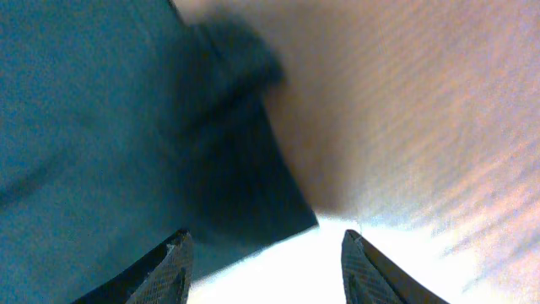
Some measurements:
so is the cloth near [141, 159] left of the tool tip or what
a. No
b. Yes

b

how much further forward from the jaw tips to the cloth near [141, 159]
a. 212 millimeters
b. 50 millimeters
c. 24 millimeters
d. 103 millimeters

b

